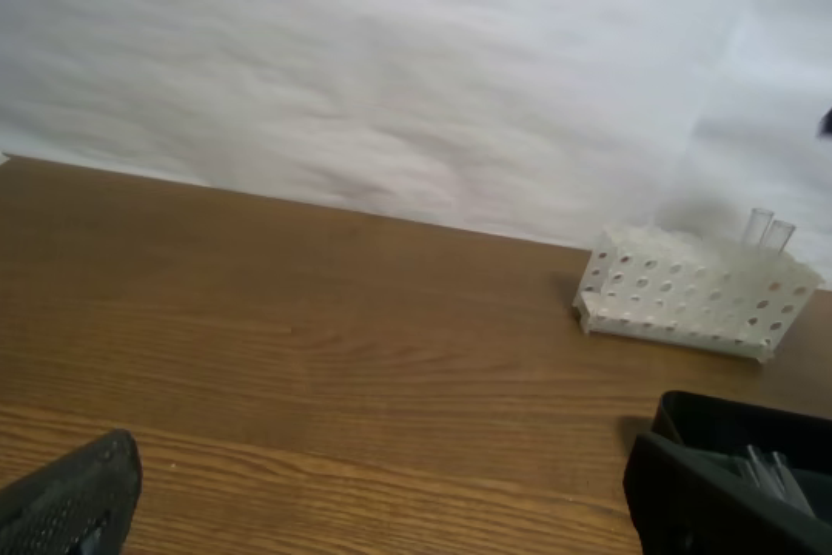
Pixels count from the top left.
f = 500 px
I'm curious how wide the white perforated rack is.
10.1 centimeters

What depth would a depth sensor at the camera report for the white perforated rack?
44.8 centimeters

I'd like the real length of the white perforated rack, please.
18.8 centimeters

